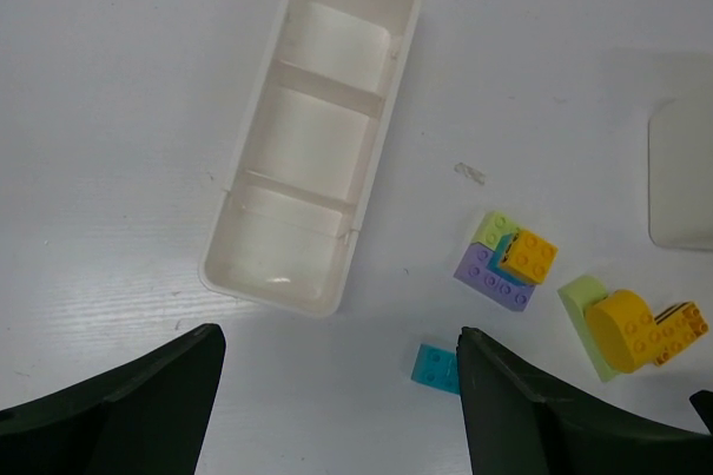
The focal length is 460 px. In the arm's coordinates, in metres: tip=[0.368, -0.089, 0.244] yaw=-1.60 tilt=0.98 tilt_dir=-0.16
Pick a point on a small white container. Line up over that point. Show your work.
Small white container: at (299, 180)
Where the gripper would land: (293, 329)
Offset right in the image ~ 0.003 m
Offset up in the image ~ 0.121 m
Image right, in the arm's axes = (cos(yaw), sin(yaw)) = (cos(-1.60), sin(-1.60)) = (-0.029, -1.000)
Image up, in the arm's axes = (-sin(yaw), cos(yaw)) = (1.000, -0.029)
Move = offset right * image right + offset up * image up = 0.003 * (-0.029, -1.000) + 0.121 * (1.000, -0.029) = (0.121, -0.007) m
Target = tip + move = (0.368, -0.089) + (0.121, -0.007) = (0.489, -0.096) m
Length of the move = sqrt(0.121**2 + (-0.007)**2) = 0.121 m
Lined up before moving (within 0.02 m)? 0.121 >= 0.02, so no
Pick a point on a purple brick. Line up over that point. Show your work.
Purple brick: at (473, 271)
Where the gripper would land: (293, 329)
Offset right in the image ~ 0.147 m
Offset up in the image ~ 0.048 m
Image right, in the arm's axes = (cos(yaw), sin(yaw)) = (cos(-1.60), sin(-1.60)) = (-0.029, -1.000)
Image up, in the arm's axes = (-sin(yaw), cos(yaw)) = (1.000, -0.029)
Move = offset right * image right + offset up * image up = 0.147 * (-0.029, -1.000) + 0.048 * (1.000, -0.029) = (0.044, -0.148) m
Target = tip + move = (0.368, -0.089) + (0.044, -0.148) = (0.412, -0.237) m
Length of the move = sqrt(0.044**2 + (-0.148)**2) = 0.154 m
Lined up before moving (within 0.02 m)? 0.154 >= 0.02, so no
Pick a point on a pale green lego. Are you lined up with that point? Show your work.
Pale green lego: at (496, 224)
Where the gripper would land: (293, 329)
Offset right in the image ~ 0.167 m
Offset up in the image ~ 0.088 m
Image right, in the arm's axes = (cos(yaw), sin(yaw)) = (cos(-1.60), sin(-1.60)) = (-0.029, -1.000)
Image up, in the arm's axes = (-sin(yaw), cos(yaw)) = (1.000, -0.029)
Move = offset right * image right + offset up * image up = 0.167 * (-0.029, -1.000) + 0.088 * (1.000, -0.029) = (0.083, -0.170) m
Target = tip + move = (0.368, -0.089) + (0.083, -0.170) = (0.451, -0.259) m
Length of the move = sqrt(0.083**2 + (-0.170)**2) = 0.189 m
Lined up (within 0.02 m)? 0.189 >= 0.02, so no
